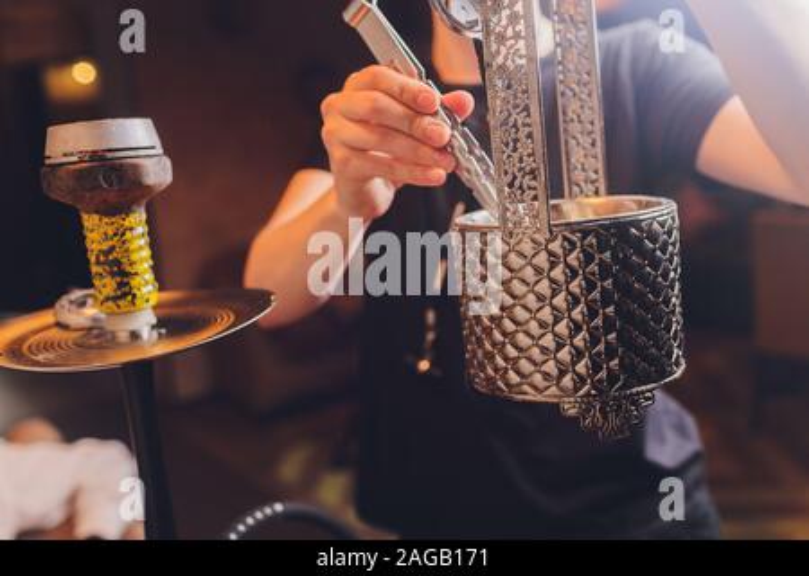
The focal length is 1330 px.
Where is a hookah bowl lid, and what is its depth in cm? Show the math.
Position in the image: (101, 141)
Edge pixels: (45, 146), (159, 137)
Span in pixels = √((159 - 45)² + (146 - 137)²) = 114 px
True span ≈ 7.2 cm
Distance from the camera = focal length × true span / span in pixels = 1330 × 7.2 / 114 = 84.0 cm
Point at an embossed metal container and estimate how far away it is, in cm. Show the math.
Position in the image: (577, 308)
Edge pixels: (466, 353), (678, 267)
Span in pixels = √((678 - 466)² + (353 - 267)²) = 229 px
True span ≈ 13.2 cm
Distance from the camera = focal length × true span / span in pixels = 1330 × 13.2 / 229 = 76.7 cm
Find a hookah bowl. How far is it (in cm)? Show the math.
Position in the image: (112, 209)
Edge pixels: (96, 121), (135, 337)
Span in pixels = √((135 - 96)² + (337 - 121)²) = 219 px
True span ≈ 14.1 cm
Distance from the camera = focal length × true span / span in pixels = 1330 × 14.1 / 219 = 85.6 cm
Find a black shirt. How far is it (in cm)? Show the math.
Position in the image: (524, 443)
Edge pixels: (448, 533), (689, 44)
Span in pixels = √((689 - 448)² + (533 - 44)²) = 545 px
True span ≈ 57.5 cm
Distance from the camera = focal length × true span / span in pixels = 1330 × 57.5 / 545 = 140.3 cm
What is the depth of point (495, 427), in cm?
139.0
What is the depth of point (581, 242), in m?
0.751
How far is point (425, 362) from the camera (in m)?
1.321
